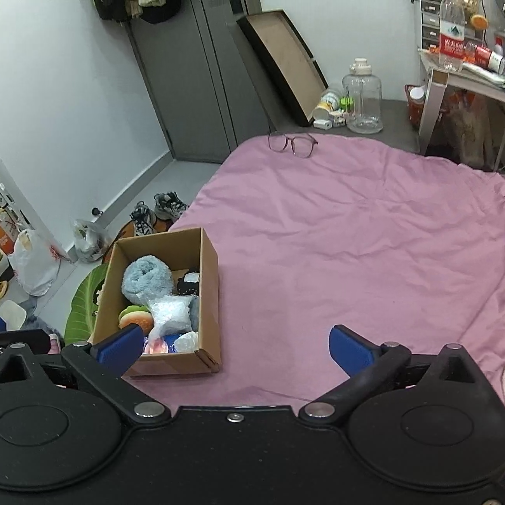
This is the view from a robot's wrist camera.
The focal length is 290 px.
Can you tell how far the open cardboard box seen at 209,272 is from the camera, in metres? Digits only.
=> 0.421
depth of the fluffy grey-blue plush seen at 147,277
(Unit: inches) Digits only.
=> 16.8
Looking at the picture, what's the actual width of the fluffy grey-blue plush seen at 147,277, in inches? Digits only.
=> 3.3
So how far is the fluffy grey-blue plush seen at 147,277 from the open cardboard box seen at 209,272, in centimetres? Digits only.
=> 9.6
